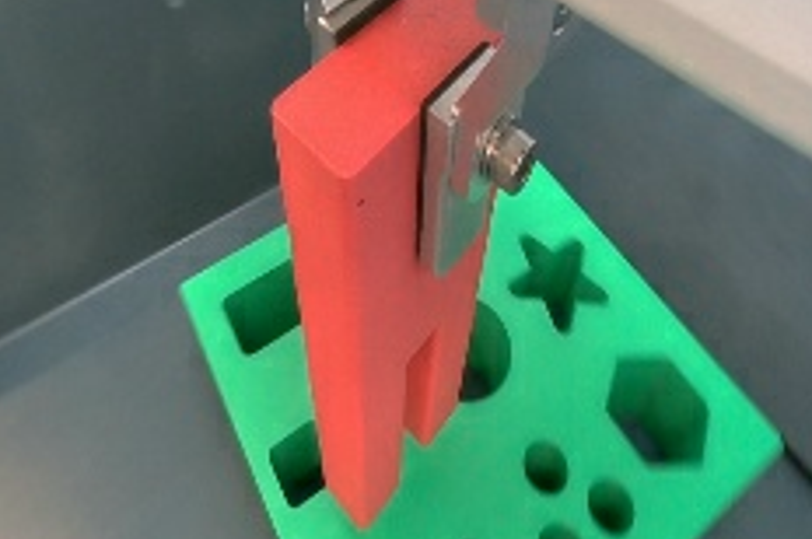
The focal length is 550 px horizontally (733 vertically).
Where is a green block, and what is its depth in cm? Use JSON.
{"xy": [593, 439], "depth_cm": 27.0}
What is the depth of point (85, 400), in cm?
33.1
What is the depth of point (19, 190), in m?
0.32
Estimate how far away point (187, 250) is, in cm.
38.8
